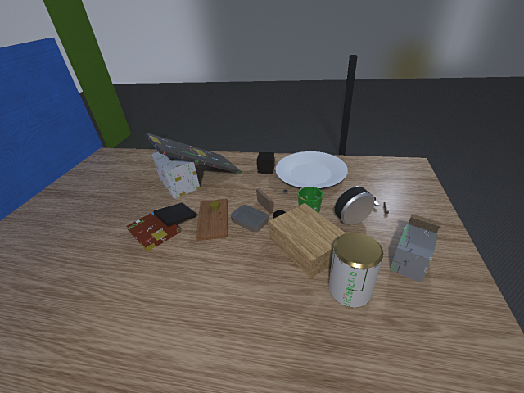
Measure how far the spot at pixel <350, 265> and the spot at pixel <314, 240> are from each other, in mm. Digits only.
125
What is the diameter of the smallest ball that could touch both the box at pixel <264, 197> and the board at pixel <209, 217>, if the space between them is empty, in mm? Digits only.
77
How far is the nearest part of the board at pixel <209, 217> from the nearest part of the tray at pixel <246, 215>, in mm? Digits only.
9
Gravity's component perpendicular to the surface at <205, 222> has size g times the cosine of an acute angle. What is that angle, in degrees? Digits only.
0
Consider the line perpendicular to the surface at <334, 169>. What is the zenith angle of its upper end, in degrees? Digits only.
22
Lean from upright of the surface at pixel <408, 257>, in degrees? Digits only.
0
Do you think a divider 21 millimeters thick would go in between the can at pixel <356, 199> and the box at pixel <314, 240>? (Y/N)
Y
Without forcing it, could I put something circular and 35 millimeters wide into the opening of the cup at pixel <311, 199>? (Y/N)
Y
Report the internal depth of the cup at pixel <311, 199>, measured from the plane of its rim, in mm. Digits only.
42
